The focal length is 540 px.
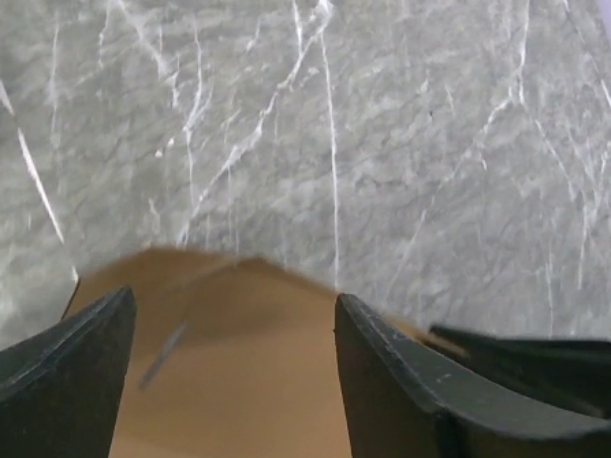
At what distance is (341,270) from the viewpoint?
1.198 feet

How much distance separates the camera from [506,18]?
507 mm

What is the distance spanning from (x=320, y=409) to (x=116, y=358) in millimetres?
210

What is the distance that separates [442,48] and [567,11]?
201 millimetres

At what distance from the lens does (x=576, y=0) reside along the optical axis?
577 millimetres

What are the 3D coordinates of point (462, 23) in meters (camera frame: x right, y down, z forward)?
(0.133, -0.175, 0.472)

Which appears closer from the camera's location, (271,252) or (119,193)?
(119,193)

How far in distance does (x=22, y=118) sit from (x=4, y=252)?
0.071 m

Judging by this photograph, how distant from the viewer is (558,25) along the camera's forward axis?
553mm

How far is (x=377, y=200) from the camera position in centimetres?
39.2

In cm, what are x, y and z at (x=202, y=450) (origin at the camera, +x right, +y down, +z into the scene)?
(-5.6, 12.1, 28.5)

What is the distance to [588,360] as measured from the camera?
0.190 metres

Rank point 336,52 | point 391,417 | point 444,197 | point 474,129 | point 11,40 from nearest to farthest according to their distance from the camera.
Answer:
point 391,417
point 11,40
point 336,52
point 444,197
point 474,129

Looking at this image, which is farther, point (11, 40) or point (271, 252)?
point (271, 252)

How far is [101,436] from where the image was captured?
117 millimetres

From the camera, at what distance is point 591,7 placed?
592 millimetres

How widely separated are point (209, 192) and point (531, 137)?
32.3cm

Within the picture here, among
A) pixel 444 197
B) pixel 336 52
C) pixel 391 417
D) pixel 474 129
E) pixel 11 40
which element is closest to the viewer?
pixel 391 417

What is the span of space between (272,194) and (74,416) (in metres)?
0.253

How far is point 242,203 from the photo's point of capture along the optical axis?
33.1 centimetres

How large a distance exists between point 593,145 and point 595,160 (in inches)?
0.60

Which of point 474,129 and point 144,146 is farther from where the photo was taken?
point 474,129

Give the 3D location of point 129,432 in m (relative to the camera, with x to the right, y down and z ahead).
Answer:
(-0.091, 0.105, 0.265)
